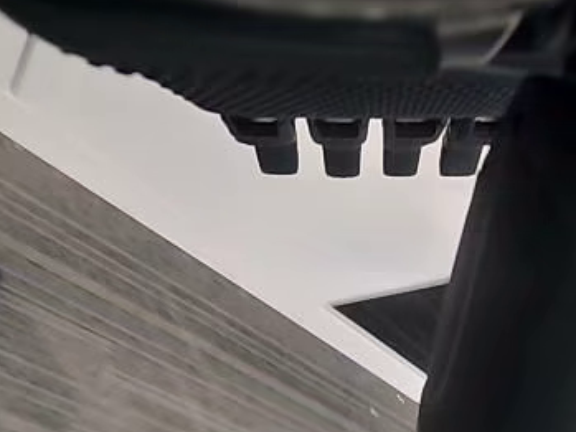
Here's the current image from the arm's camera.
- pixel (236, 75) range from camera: 2.5 inches
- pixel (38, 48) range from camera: 18.8 inches
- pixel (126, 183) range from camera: 24.6 inches
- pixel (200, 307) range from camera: 28.3 inches
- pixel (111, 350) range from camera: 25.2 inches
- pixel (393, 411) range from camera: 34.8 inches
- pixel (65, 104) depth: 21.1 inches
